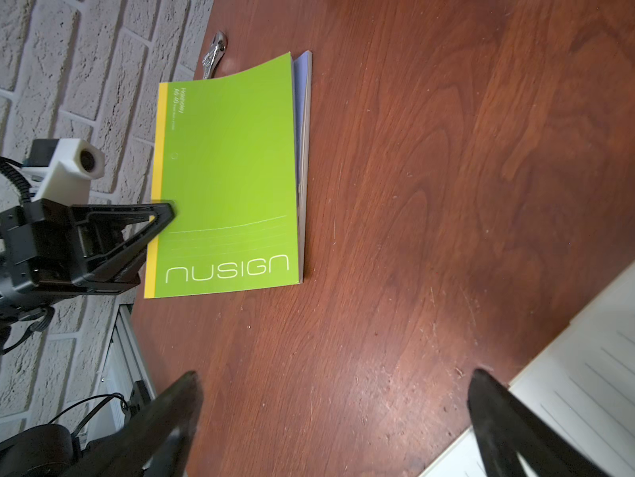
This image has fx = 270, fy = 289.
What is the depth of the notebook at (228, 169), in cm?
26.9
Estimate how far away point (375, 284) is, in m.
0.18
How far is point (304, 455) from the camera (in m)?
0.19
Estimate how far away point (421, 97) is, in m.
0.18
